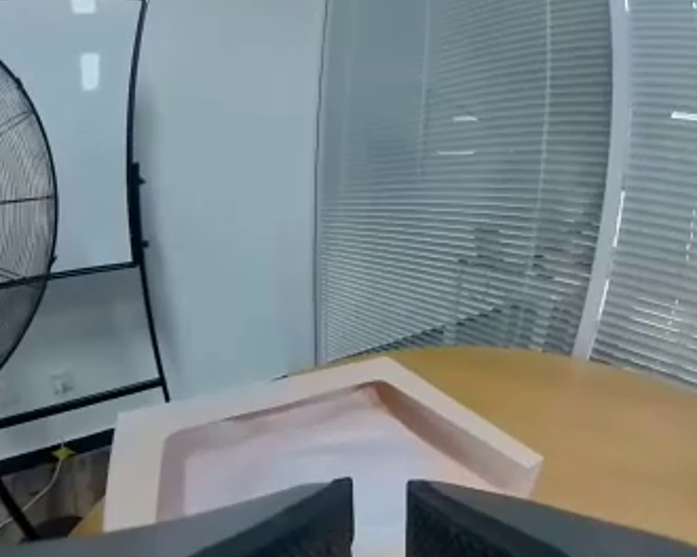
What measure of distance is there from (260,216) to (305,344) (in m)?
0.66

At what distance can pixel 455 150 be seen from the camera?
0.83 meters

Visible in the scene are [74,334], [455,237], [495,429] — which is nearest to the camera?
[495,429]

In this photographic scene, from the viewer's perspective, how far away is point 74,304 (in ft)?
3.36

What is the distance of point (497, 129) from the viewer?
730 millimetres

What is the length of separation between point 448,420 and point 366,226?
36.22 inches

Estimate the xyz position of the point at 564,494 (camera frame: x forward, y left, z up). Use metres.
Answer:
(0.220, -0.204, -0.201)

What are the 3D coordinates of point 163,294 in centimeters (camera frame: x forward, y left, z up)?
(118.7, 73.7, -5.0)

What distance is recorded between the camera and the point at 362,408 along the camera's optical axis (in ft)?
1.15

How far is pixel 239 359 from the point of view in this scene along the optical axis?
140.5cm

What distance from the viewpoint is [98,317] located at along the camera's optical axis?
1079 mm

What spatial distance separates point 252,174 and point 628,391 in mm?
1388

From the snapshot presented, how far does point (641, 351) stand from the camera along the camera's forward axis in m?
0.48

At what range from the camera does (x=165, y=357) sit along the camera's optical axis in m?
1.23

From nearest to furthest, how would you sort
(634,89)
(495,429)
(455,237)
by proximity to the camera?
(495,429)
(634,89)
(455,237)

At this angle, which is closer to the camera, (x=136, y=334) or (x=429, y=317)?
(x=429, y=317)

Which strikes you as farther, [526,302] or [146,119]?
[146,119]

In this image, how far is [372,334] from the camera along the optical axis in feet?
3.74

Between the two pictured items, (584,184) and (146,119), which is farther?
(146,119)

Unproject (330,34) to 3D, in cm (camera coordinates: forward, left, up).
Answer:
(125.6, 9.2, 108.1)

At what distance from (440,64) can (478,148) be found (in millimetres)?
313

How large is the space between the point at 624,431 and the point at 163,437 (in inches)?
20.87

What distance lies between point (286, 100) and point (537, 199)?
1.11 metres
